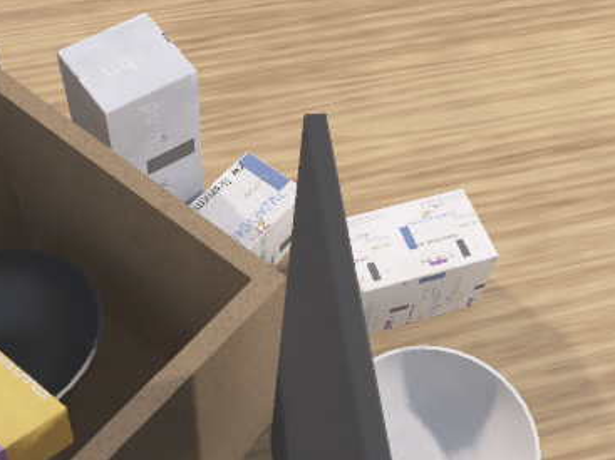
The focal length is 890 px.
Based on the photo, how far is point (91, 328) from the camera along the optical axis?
22.86 inches

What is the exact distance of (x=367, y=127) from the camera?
33.75 inches

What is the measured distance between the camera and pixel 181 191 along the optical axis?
0.705m

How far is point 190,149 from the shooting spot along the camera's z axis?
672 millimetres

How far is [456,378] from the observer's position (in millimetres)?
685

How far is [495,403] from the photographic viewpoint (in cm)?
67.3

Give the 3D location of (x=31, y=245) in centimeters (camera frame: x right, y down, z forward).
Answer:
(-22.7, 1.2, 72.7)

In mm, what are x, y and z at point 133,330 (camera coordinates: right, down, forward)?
(-139, 80, 704)

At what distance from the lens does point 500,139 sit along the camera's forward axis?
861 mm

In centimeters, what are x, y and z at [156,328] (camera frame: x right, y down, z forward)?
(-11.3, 7.4, 66.3)

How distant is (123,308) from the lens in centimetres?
68.4

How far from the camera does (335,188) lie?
0.986 feet
